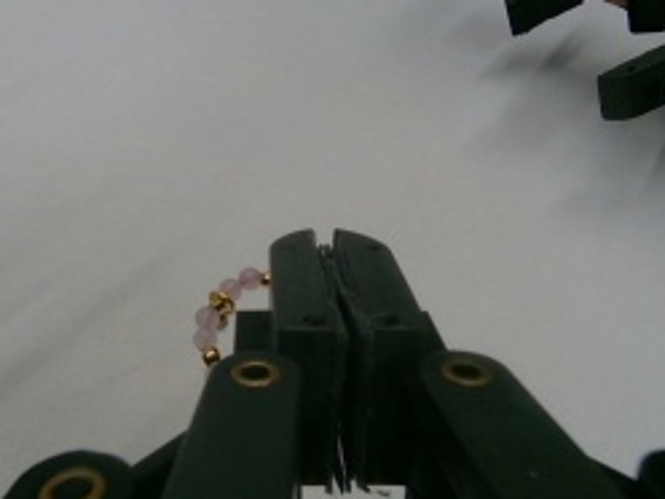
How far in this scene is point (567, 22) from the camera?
40.8 cm

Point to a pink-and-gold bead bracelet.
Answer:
(223, 312)

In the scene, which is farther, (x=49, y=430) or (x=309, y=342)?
(x=49, y=430)

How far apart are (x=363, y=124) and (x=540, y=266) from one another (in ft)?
0.346

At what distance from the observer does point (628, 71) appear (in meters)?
0.255

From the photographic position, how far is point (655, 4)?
31.7cm

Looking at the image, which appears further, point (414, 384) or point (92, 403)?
point (92, 403)

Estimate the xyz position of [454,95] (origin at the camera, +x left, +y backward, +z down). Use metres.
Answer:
(-0.065, -0.324, -0.083)

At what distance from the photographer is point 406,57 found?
0.339 meters

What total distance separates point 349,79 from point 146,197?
0.452ft

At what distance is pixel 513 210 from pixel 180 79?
170 millimetres

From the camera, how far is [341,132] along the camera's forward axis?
28.3 cm

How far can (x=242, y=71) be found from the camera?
296 millimetres

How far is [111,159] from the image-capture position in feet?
0.777

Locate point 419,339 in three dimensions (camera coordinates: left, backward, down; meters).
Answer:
(-0.011, -0.080, 0.012)

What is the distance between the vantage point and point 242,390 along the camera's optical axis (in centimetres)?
6.7

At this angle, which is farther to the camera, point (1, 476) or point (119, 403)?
point (119, 403)
